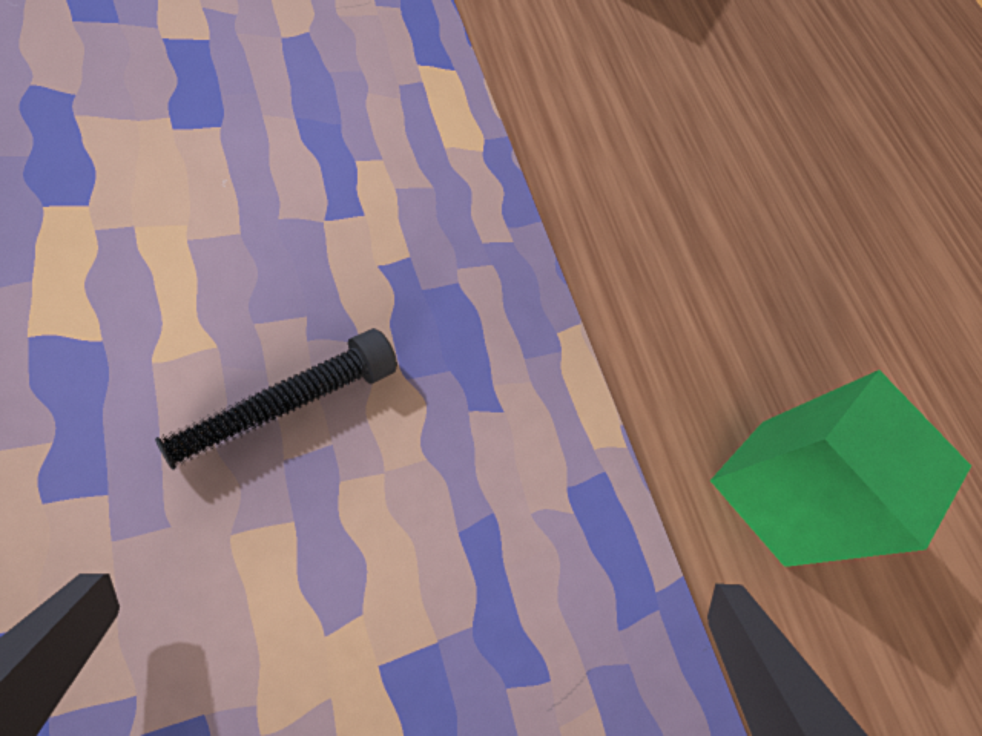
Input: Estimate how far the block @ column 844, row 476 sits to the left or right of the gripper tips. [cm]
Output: 9.4 centimeters right
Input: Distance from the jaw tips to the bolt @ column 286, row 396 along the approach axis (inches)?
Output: 1.5 inches
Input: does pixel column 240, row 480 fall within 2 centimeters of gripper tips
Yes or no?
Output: no
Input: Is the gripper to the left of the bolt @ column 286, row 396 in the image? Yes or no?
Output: no
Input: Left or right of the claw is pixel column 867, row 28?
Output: right
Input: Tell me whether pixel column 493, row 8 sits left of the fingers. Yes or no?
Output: no
